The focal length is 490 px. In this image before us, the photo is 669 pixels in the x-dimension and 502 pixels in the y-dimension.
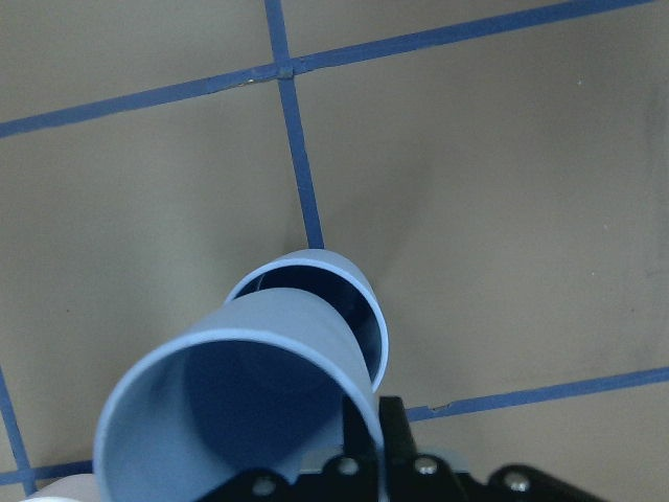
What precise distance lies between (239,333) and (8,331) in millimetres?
283

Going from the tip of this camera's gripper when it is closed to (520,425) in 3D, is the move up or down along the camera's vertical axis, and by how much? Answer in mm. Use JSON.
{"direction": "down", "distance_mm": 59}

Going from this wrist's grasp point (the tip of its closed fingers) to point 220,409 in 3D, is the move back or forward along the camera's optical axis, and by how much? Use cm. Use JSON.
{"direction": "forward", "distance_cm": 4.0}

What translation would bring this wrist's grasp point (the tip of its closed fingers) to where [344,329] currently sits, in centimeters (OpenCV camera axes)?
(-0.9, -2.5, 4.1)

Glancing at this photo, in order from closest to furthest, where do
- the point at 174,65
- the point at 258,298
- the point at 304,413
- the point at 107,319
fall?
the point at 258,298
the point at 304,413
the point at 174,65
the point at 107,319

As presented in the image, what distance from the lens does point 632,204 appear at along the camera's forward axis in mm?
302

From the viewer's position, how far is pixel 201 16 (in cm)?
29.7

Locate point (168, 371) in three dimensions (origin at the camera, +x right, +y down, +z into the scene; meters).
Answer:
(-0.058, 0.042, 0.168)

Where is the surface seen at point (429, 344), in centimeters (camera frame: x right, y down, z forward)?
(6.1, 6.2, 32.1)

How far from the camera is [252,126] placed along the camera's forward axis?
30.5 cm

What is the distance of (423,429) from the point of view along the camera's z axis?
32.9 centimetres

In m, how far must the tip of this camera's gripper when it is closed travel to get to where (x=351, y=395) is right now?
0.033

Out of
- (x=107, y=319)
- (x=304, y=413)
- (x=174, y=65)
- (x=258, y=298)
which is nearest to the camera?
(x=258, y=298)

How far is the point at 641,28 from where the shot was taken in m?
0.287

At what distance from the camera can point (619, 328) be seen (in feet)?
1.029

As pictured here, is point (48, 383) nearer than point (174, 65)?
No

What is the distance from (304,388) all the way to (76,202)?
7.92 inches

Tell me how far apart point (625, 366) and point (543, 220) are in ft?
0.370

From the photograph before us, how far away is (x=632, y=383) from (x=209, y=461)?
28.0 cm

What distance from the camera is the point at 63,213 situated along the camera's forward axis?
31.9cm

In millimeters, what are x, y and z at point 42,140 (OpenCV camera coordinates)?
(-190, -71, 312)

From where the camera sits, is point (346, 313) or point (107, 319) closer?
point (346, 313)

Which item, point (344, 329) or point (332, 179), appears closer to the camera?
point (344, 329)

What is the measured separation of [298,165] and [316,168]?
0.038 feet

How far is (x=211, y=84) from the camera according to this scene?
0.302m

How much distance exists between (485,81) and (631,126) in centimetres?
9.3

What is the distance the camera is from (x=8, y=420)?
1.125 ft
